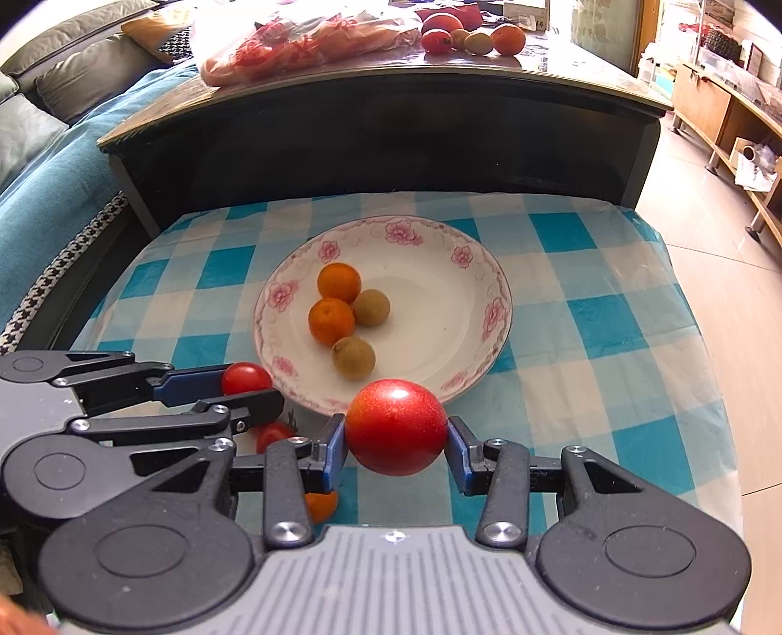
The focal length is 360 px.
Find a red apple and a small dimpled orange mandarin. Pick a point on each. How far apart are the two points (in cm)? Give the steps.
Red apple: pixel (395, 422), depth ≈ 12.0 cm
Small dimpled orange mandarin: pixel (337, 279), depth ≈ 26.2 cm
Gap across the image ≈ 8.3 cm
Depth gap = 26.2 - 12.0 = 14.2 cm
Distance = sqrt(gap across the image^2 + depth gap^2) = sqrt(8.3^2 + 14.2^2) = 16.4 cm
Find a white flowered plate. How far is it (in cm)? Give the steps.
Pixel: (444, 333)
Opposite edges: (254, 326), (510, 298)
Apparent span = sqrt((510 - 254)^2 + (326 - 298)^2) = 258 px
True span ≈ 18.0 cm
Distance from the camera = focal length * true span / apparent span = 360 * 18.0 / 258 = 25.1 cm
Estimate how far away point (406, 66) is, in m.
0.24
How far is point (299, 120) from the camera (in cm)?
30.1
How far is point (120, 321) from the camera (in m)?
0.30
